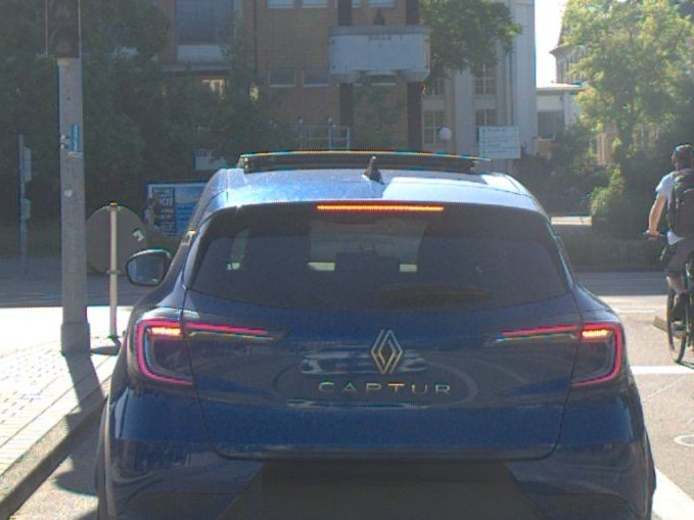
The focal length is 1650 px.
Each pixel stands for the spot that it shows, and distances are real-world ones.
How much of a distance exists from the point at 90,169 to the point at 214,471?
49360mm

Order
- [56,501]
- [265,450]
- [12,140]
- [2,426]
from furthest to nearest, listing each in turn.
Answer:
[12,140] > [2,426] > [56,501] > [265,450]

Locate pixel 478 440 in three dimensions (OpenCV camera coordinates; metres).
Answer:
(0.39, 0.51, 4.88)

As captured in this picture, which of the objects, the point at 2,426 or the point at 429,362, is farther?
the point at 2,426

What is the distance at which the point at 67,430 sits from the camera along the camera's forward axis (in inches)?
370

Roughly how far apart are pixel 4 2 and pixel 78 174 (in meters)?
5.76

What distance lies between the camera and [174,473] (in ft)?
16.1

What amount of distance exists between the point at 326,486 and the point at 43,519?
10.0ft

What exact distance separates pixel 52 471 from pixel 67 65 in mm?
45186

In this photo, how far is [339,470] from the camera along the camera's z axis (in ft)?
16.3

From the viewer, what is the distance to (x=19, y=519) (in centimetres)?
755

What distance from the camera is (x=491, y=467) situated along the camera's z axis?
4.93 m

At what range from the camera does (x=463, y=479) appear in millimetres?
4916

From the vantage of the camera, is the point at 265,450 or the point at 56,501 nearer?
the point at 265,450

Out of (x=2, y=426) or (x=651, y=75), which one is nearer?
(x=2, y=426)

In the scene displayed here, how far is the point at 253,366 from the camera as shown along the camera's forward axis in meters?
4.90

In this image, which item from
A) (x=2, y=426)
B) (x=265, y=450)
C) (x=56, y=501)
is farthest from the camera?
(x=2, y=426)

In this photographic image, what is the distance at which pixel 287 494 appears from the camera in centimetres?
478

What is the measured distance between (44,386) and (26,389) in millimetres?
236

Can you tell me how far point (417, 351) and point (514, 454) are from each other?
410 millimetres

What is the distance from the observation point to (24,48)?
176ft

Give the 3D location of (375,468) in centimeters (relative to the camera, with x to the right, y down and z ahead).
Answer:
(9, 58, 491)

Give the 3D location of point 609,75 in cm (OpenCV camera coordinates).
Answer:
(1217, -815, 7608)
